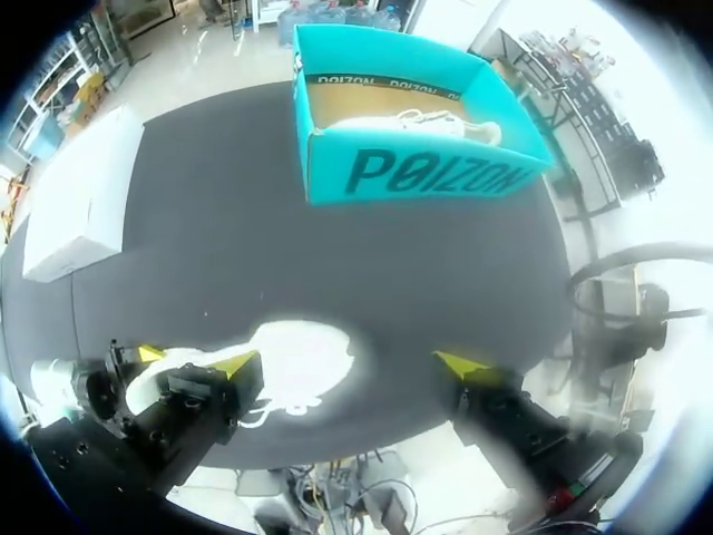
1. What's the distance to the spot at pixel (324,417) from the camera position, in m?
Looks like 0.291 m.
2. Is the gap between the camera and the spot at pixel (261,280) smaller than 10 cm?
nope
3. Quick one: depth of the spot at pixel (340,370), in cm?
Roughly 25.8 cm from the viewpoint.
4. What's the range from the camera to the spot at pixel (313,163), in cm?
23.1 cm or so.
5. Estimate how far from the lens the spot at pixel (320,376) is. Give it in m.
About 0.248 m from the camera.
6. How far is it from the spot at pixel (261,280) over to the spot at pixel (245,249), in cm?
About 5.0 cm apart.
